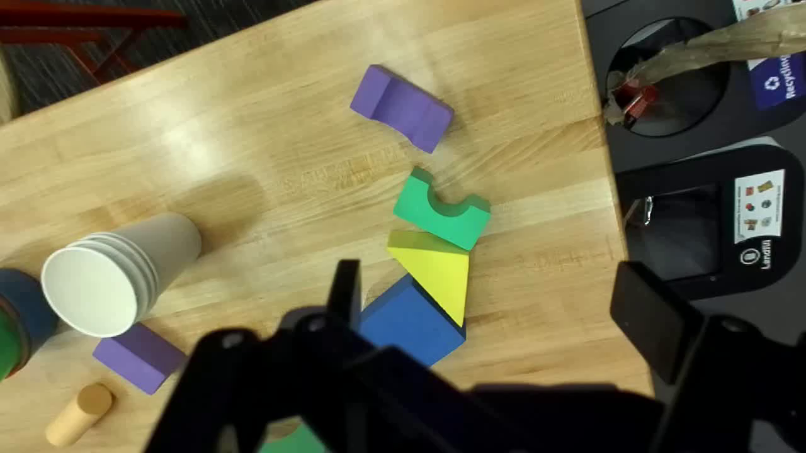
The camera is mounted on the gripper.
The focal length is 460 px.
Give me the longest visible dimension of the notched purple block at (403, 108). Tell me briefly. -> 76 mm end to end.
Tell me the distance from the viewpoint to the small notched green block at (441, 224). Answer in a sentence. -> That's 386 mm.
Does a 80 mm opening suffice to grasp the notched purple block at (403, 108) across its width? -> Yep.
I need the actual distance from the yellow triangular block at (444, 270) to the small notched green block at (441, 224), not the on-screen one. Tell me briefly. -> Around 42 mm.
